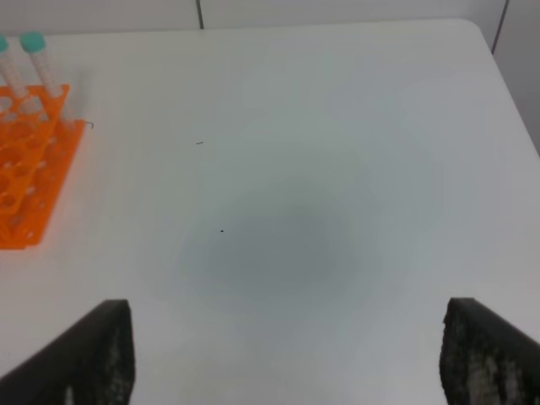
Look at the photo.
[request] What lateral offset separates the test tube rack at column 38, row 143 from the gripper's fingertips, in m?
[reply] 0.220 metres left
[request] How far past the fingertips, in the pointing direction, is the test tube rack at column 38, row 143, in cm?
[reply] 37.0 centimetres
